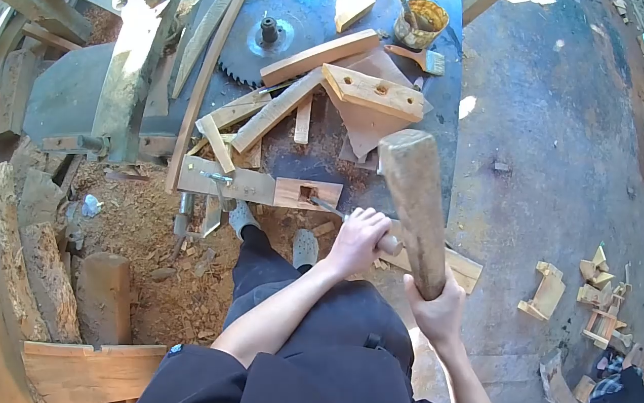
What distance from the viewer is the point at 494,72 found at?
4.977ft

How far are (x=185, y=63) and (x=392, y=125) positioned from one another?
1.821 feet

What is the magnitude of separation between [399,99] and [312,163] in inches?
9.88

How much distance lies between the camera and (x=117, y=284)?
4.078 feet

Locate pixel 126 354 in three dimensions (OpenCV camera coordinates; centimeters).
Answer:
(-98.0, 70.7, 117.5)

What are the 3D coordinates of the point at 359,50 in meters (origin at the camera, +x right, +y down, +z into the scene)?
(0.087, -0.372, 0.697)

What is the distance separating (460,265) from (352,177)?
3.391 feet

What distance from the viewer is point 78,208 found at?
4.417 ft

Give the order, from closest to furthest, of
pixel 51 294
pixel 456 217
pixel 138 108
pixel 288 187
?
pixel 138 108, pixel 288 187, pixel 51 294, pixel 456 217

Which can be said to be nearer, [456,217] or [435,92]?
[435,92]

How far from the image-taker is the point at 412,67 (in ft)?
2.440

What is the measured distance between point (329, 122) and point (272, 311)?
0.474 m

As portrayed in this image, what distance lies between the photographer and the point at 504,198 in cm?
152.6

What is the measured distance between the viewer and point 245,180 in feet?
2.310

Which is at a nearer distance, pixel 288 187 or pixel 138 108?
pixel 138 108

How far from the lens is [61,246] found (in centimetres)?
126.8

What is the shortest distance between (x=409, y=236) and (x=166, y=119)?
2.137 ft

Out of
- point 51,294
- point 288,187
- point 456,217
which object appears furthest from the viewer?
point 456,217

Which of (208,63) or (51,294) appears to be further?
(51,294)

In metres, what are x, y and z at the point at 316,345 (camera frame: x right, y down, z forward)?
(-0.010, 0.207, 0.416)

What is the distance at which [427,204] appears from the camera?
346mm

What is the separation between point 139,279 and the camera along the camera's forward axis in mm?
1355

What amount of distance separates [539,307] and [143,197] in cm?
221.0
